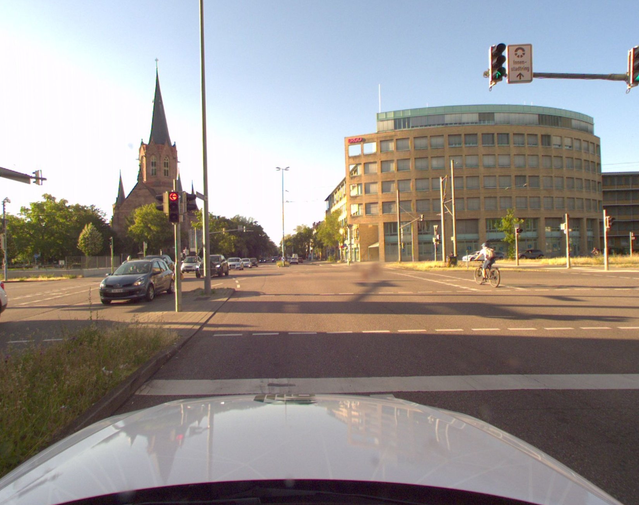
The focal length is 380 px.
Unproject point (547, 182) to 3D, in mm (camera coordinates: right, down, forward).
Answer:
(38255, -11821, 68403)

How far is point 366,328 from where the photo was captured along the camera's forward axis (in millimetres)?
7479

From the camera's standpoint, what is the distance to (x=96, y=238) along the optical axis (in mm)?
53090

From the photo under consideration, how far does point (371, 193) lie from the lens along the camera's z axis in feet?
219

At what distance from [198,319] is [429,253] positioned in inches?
2404

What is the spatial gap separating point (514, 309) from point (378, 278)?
393 inches

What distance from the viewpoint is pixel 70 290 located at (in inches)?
719

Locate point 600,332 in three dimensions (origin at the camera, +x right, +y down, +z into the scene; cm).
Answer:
(499, 141, 734)

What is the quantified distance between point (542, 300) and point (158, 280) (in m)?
12.4

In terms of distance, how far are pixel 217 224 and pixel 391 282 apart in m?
64.2

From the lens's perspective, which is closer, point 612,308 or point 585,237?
point 612,308

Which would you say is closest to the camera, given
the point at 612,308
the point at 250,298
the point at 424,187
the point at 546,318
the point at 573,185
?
the point at 546,318

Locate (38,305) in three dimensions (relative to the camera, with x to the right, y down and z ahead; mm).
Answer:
(-10395, 1912, 12770)

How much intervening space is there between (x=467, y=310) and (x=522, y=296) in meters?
3.73

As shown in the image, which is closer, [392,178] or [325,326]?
[325,326]

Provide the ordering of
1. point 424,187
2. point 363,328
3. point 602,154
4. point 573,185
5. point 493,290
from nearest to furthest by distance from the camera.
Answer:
point 363,328
point 493,290
point 424,187
point 573,185
point 602,154

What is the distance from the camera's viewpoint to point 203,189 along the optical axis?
44.7ft

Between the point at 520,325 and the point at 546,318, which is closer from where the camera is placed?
the point at 520,325

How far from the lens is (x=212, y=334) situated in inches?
279

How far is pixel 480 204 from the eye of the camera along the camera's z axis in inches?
2572

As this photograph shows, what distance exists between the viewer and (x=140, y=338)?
5264mm

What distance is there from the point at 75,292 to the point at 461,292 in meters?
17.0

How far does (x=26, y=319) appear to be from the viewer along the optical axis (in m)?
9.40
